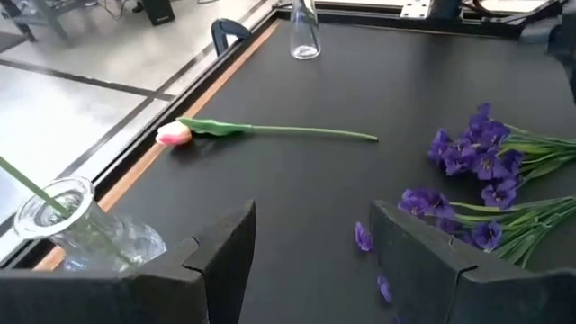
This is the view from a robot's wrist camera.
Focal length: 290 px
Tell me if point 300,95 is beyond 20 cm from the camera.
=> Yes.
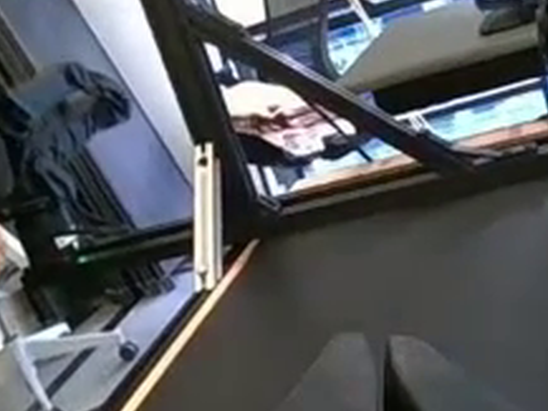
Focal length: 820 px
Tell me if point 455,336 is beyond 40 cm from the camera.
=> Yes.
